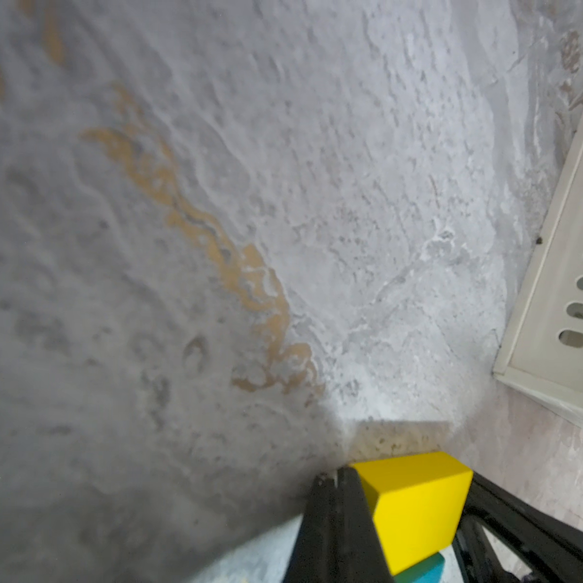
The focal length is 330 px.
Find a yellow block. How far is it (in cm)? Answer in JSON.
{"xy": [414, 487], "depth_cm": 10.4}
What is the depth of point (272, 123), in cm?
6.8
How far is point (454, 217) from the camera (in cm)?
11.5
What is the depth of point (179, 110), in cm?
5.7
